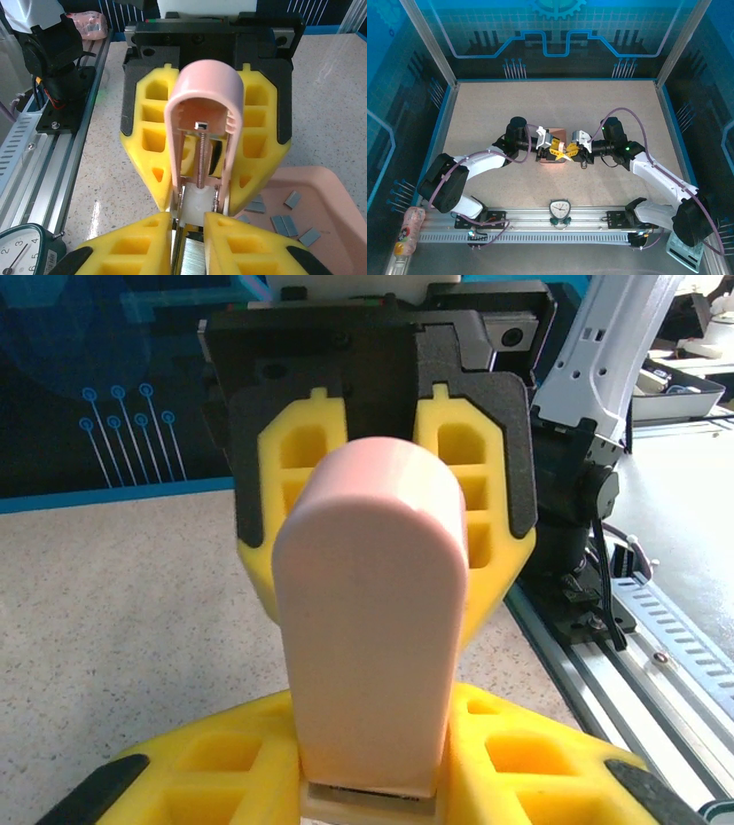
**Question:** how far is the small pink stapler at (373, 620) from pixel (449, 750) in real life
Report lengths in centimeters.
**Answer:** 3.4 centimetres

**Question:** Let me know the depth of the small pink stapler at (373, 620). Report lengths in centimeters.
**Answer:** 4.8 centimetres

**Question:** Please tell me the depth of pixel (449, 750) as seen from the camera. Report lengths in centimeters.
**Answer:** 6.9 centimetres

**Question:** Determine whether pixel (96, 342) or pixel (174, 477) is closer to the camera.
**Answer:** pixel (96, 342)

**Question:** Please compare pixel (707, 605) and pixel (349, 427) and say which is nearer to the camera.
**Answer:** pixel (349, 427)

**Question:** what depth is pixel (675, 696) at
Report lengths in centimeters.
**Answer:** 31.7 centimetres

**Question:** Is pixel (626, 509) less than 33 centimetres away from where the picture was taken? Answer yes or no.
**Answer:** no

